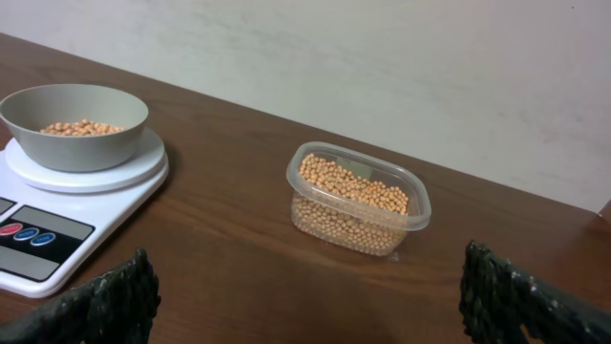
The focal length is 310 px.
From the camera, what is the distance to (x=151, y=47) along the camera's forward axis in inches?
23.01

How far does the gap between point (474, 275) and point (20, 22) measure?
0.85 m

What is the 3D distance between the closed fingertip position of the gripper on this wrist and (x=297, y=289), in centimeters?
20.6

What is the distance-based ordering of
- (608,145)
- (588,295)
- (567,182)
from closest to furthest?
(588,295) → (608,145) → (567,182)

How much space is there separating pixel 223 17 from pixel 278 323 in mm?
501

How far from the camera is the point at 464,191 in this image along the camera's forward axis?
544 millimetres

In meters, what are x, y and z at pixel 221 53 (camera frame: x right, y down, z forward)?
(-0.151, -0.217, 0.571)

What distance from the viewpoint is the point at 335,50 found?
0.54 metres

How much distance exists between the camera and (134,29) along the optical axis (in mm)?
572

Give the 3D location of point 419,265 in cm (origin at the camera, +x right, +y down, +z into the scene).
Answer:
(13.5, 10.9, 35.5)

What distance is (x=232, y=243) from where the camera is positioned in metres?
0.31

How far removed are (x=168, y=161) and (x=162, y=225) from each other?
0.286 feet

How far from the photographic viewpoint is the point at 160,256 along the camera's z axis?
28.0 centimetres

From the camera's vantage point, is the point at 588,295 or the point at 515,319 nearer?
the point at 515,319

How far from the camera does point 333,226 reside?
0.33 meters

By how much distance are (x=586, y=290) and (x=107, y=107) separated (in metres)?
0.62

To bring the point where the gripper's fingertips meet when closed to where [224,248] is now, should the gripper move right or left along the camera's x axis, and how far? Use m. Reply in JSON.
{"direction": "left", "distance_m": 0.076}

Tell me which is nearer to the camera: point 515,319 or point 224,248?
point 515,319

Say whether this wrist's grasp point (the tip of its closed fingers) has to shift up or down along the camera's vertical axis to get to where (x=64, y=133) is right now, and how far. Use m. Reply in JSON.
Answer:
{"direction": "up", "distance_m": 0.073}

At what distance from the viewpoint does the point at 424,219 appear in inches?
12.11

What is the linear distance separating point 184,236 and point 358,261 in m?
0.18

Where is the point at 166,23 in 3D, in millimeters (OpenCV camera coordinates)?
(-247, -267, 559)

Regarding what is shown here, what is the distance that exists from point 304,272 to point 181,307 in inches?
4.50

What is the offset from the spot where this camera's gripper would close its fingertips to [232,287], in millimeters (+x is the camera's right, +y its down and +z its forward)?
(-61, 68, 177)

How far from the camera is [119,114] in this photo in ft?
1.14

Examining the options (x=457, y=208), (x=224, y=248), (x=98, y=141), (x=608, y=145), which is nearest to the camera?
(x=98, y=141)

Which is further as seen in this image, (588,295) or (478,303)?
(588,295)
